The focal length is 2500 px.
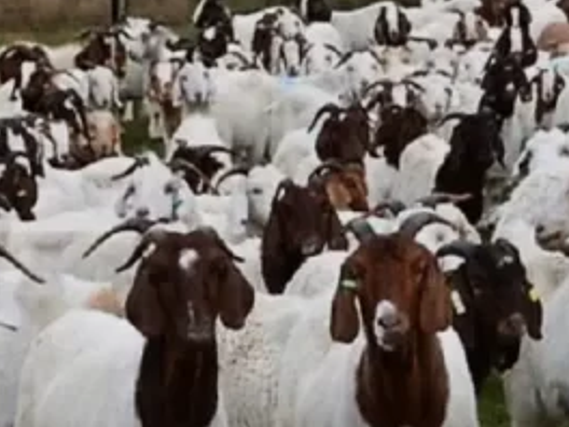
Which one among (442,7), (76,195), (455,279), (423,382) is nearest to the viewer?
(423,382)

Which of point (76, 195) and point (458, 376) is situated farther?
point (76, 195)

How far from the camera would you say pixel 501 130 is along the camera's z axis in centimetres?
1986

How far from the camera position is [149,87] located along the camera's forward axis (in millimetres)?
26834

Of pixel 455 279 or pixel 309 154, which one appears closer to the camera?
pixel 455 279

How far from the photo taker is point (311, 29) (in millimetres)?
30353

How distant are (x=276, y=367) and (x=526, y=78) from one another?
472 inches

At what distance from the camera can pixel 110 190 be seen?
670 inches

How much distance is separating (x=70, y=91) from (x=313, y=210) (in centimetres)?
1052

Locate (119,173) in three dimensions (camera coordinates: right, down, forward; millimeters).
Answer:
(-1130, -273, 17143)

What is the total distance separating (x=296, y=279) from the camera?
11.8 m

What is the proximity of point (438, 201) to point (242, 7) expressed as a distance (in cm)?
2647

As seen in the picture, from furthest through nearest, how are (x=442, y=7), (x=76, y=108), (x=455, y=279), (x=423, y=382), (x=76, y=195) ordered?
(x=442, y=7) > (x=76, y=108) > (x=76, y=195) > (x=455, y=279) > (x=423, y=382)

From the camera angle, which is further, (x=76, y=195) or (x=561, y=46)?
(x=561, y=46)

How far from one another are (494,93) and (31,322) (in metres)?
9.98

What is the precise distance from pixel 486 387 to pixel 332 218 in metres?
2.13

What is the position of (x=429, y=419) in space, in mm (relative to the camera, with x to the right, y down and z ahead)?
(516, 730, 8841)

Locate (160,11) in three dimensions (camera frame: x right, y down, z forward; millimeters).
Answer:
(-1896, -3081, 38325)

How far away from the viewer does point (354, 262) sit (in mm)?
8927

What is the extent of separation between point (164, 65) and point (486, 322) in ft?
50.4

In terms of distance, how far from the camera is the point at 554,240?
434 inches

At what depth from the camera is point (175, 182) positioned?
15217 mm

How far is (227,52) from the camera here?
28016mm
